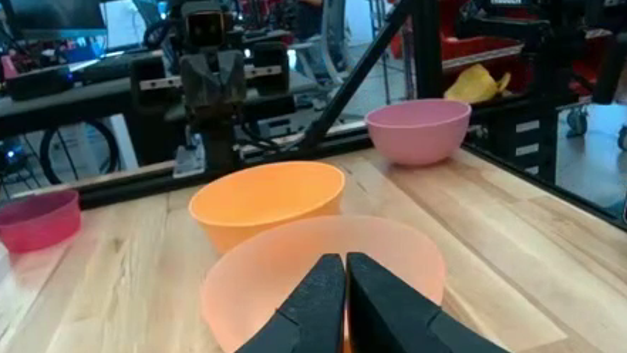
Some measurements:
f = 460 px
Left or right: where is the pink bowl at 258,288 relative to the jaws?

Left, as far as I can tell.

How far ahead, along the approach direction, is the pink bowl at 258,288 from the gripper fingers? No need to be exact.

Roughly 24 cm.

